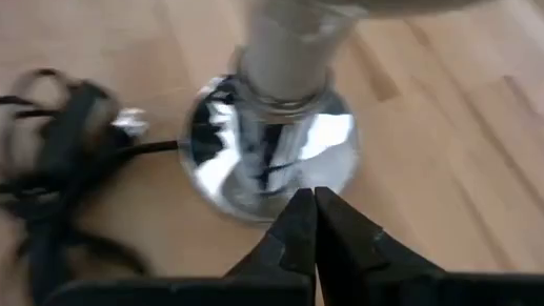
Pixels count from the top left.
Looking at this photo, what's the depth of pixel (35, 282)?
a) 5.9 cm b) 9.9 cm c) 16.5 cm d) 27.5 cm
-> c
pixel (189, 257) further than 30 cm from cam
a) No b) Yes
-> a
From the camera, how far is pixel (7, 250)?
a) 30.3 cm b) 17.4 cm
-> b
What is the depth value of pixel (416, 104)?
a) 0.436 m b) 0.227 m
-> b
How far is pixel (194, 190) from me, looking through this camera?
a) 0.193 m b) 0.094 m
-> a
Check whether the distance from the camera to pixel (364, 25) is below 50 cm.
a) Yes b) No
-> a
